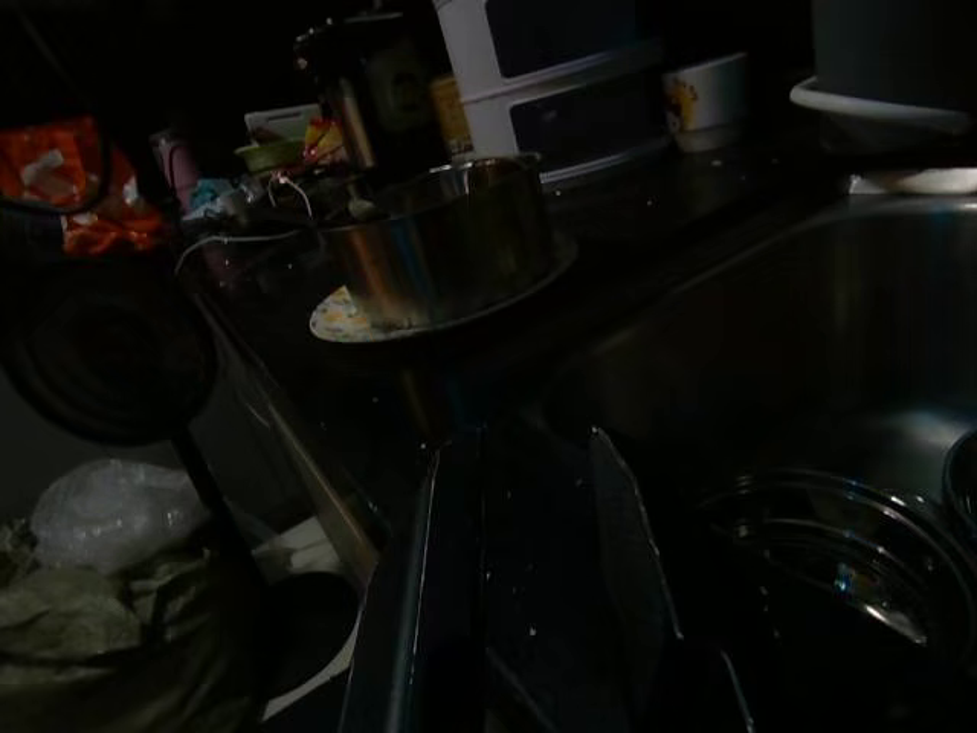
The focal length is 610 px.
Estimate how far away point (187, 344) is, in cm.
101.7
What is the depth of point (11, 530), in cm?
112.9
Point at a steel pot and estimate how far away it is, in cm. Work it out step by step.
Position in the image: (460, 243)
Opposite edges: (348, 288), (542, 202)
Apparent span = sqrt((542 - 348)^2 + (288 - 202)^2) = 212 px
Actual span: about 13.5 cm
Depth = focal length * actual span / apparent span = 610 * 13.5 / 212 = 38.8 cm
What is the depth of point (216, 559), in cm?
113.8
